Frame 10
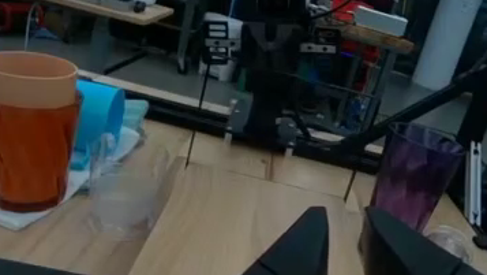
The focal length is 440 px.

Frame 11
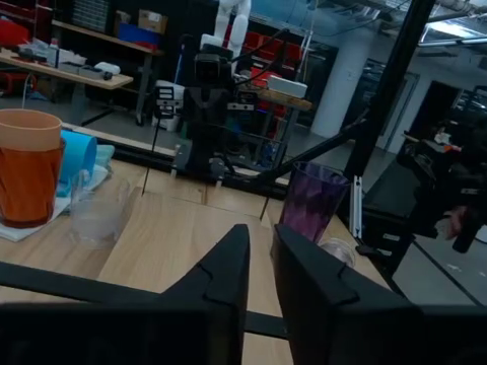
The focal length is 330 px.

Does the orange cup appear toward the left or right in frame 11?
left
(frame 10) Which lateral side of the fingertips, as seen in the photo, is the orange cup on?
left
